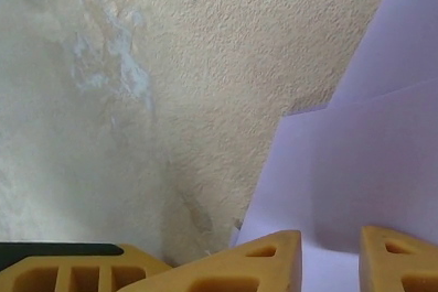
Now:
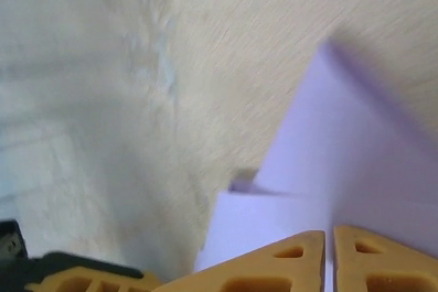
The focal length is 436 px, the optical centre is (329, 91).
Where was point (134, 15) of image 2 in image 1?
[76, 14]
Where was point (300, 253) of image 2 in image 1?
on the gripper
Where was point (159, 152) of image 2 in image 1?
[130, 172]
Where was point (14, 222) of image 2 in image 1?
out of view
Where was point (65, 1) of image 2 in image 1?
out of view
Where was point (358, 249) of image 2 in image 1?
on the gripper
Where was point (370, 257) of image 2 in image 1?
on the gripper
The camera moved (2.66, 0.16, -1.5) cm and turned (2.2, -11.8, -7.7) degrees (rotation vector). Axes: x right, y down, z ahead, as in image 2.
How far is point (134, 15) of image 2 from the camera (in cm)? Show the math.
In image 1: (76, 14)
Lens distortion: small
With the camera's turn undone = (76, 14) rotated by (-2.2, 11.8, 7.7) degrees = (196, 13)
Disparity in x = 196 - 134 = 62 px
Pixels from centre = 196 - 329 = -133 px
Depth = (focal length · move right - pixels from centre · move ahead) / disparity = (436 · 2.66 - (-133) · (-1.5)) / 62 = (1159.76 - 199.5) / 62 = 960.26 / 62 = 15.5 cm
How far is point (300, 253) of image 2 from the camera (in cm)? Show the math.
In image 1: it moves with the camera, so can't triangulate
Depth ≈ 8.0 cm
